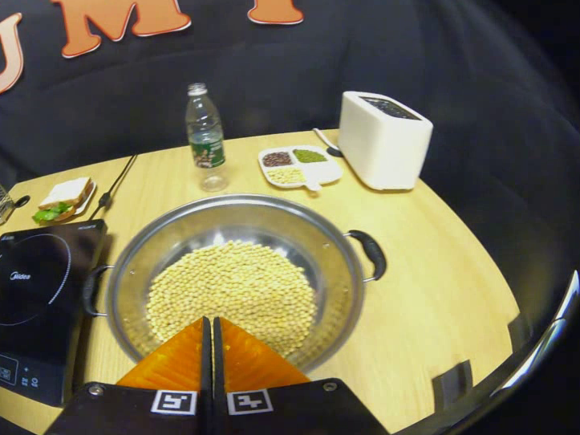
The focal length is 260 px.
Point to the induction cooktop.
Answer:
(26, 304)

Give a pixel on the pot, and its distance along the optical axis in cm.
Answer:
(239,268), 32.5 cm

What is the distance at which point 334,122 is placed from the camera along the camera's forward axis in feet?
2.567

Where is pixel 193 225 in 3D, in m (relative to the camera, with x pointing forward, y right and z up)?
(0.332, -0.129, -0.012)

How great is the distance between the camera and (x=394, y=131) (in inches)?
15.28

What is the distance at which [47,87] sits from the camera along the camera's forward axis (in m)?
0.387

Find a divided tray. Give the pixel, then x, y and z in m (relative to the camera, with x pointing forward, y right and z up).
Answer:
(299, 166), at (0.522, 0.023, 0.116)

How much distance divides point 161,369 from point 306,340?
0.199 metres

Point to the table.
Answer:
(440,316)

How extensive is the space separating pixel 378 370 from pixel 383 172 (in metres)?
0.357

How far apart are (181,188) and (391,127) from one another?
413 mm

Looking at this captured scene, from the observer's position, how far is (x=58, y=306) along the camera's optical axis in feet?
0.645

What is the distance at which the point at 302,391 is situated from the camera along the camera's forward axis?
0.237 ft

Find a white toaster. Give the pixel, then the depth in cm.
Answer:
(383, 140), 40.7 cm

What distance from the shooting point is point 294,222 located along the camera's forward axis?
1.095 feet

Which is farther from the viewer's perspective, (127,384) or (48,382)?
(48,382)

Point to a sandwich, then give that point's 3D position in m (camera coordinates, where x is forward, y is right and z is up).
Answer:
(62,200), at (0.352, -0.424, 0.036)

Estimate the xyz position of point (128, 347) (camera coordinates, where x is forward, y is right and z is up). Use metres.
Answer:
(0.177, -0.136, -0.142)

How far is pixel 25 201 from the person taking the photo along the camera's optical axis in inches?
15.74

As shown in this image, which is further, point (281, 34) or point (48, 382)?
point (281, 34)

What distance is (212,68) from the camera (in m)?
0.552

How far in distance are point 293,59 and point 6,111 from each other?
2.994ft

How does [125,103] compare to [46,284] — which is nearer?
[46,284]
